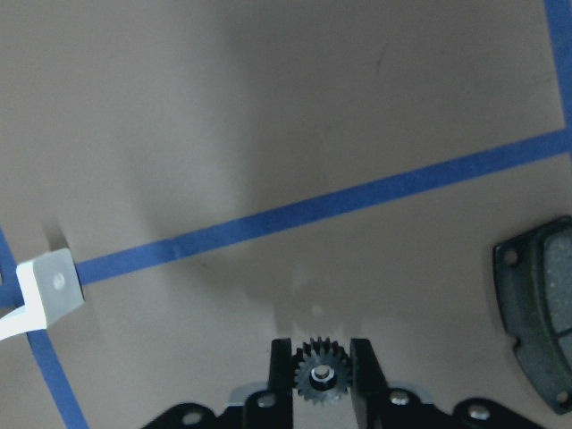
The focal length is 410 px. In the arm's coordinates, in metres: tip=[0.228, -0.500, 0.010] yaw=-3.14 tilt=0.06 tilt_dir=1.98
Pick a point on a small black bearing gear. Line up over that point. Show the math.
Small black bearing gear: at (320, 377)
Going straight down, the gripper lands at: (320, 364)
Gap right in the picture: about -0.002 m
Gap up in the picture: about 0.002 m
Picture right, in the arm's axes = (cos(yaw), sin(yaw)) = (cos(-3.14), sin(-3.14)) = (-1.000, -0.002)
Picture up, in the arm's axes = (-sin(yaw), cos(yaw)) = (0.002, -1.000)
Move = gap right * picture right + gap up * picture up = -0.002 * (-1.000, -0.002) + 0.002 * (0.002, -1.000) = (0.002, -0.002) m
New position = tip + move = (0.228, -0.500) + (0.002, -0.002) = (0.230, -0.502) m
Distance to move = sqrt(0.002^2 + (-0.002)^2) = 0.003 m
Lined up before the move (within 0.02 m)? 0.003 < 0.02, so yes
